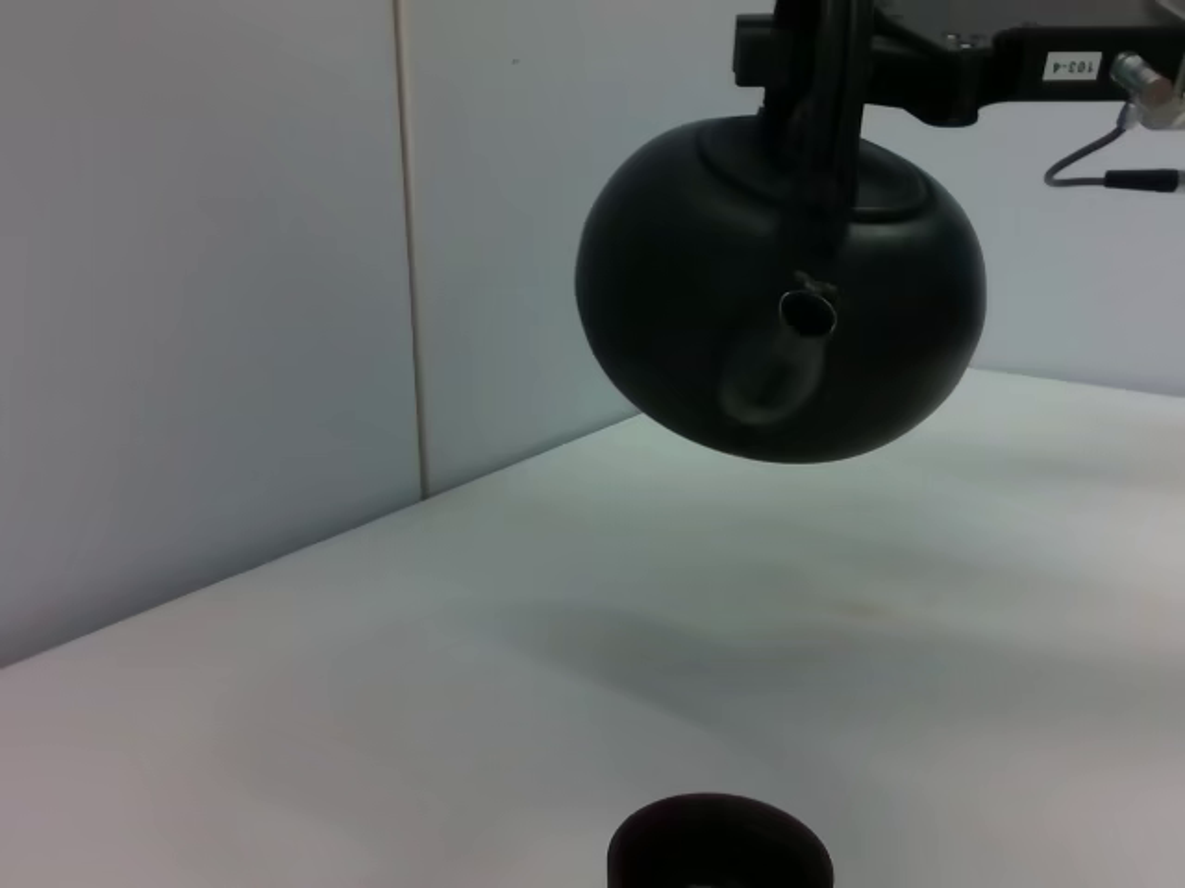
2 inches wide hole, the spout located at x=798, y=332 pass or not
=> yep
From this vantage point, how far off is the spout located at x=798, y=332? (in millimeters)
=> around 294 millimeters
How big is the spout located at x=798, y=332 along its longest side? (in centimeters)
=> around 4.0 centimeters
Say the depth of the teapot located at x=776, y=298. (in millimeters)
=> around 294 millimeters
